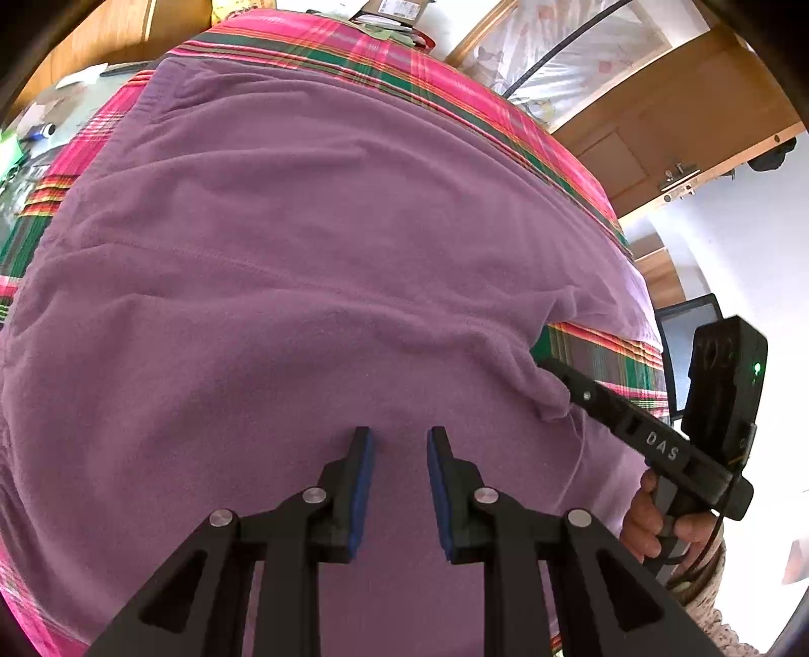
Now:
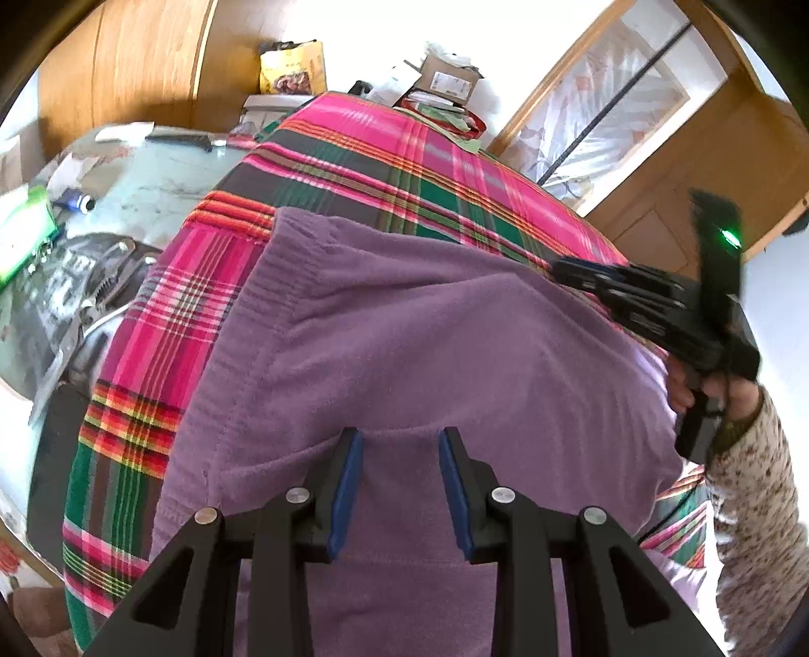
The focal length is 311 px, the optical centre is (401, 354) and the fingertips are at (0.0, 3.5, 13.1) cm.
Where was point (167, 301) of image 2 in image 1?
[94, 128]
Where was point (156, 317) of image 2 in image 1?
[86, 136]
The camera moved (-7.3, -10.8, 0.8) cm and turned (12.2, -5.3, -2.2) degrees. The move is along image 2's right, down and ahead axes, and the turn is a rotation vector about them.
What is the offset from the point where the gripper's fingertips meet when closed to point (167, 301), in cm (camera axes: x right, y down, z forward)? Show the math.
Same point in image 1: (94, 128)
Lens distortion: too large to triangulate
Depth ≈ 11.6 cm
Right of the camera ≈ -11.2 cm
Down from the camera ≈ -2.5 cm
From the fingertips = (right, down, depth) - fingertips = (-11.2, -2.5, 11.6) - (0.0, 3.5, 13.1) = (-11.2, -6.0, -1.5) cm
If I closed now, would that point be between the fingertips? no
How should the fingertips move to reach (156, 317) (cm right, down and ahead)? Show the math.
Same point in image 1: (86, 136)
Lens distortion: too large to triangulate
Depth ≈ 11.1 cm
Right of the camera ≈ -11.4 cm
Down from the camera ≈ -1.8 cm
From the fingertips = (right, down, depth) - fingertips = (-11.4, -1.8, 11.1) - (0.0, 3.5, 13.1) = (-11.4, -5.3, -2.0) cm
If I closed now, would that point be between the fingertips? no
